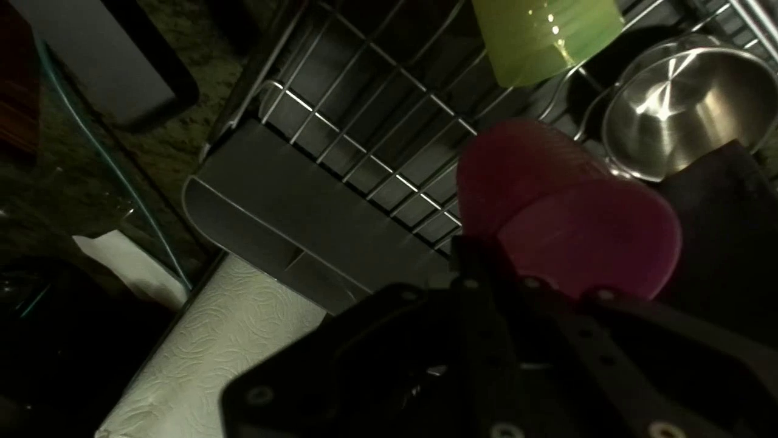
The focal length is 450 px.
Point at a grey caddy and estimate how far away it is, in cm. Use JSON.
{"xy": [316, 207], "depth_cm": 39.3}
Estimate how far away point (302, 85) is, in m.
0.38
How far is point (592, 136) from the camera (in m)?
0.36
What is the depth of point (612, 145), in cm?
29.5
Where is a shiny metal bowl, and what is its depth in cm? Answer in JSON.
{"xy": [686, 115], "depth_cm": 29.0}
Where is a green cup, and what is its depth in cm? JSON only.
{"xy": [547, 42], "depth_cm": 23.9}
